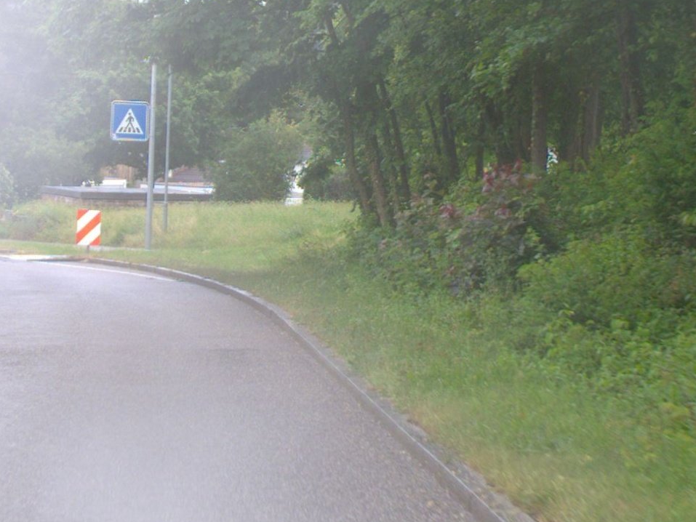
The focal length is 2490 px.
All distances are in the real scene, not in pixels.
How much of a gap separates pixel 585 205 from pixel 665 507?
19.8m

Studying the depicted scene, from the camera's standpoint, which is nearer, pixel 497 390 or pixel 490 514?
pixel 490 514

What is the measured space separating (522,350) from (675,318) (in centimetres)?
134

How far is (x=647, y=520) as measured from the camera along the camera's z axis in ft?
32.4

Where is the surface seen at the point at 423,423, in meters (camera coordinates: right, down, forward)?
(0.44, 0.93, 14.43)

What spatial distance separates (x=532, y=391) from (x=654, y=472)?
4.60 metres

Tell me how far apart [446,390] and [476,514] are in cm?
464

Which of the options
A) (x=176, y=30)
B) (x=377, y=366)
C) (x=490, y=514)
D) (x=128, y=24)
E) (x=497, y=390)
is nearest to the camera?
(x=490, y=514)

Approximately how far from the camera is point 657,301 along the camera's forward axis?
19.2 metres

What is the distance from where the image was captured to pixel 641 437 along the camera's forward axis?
12.8 metres

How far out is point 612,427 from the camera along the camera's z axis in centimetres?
1334

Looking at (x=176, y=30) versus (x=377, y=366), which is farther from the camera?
(x=176, y=30)

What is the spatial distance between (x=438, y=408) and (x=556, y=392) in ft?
2.89

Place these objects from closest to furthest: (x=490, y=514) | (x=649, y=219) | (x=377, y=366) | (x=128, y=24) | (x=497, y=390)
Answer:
(x=490, y=514) < (x=497, y=390) < (x=377, y=366) < (x=649, y=219) < (x=128, y=24)

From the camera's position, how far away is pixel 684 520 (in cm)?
987

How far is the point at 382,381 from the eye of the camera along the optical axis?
17563 millimetres

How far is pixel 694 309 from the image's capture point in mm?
19366

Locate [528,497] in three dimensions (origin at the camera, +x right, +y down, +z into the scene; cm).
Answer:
(78, 101, 1084)

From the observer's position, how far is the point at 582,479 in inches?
440

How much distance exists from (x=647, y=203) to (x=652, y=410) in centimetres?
1025

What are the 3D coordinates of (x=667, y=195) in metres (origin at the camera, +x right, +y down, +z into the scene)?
(3.00, -0.62, 23.62)

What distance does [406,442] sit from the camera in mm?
14363
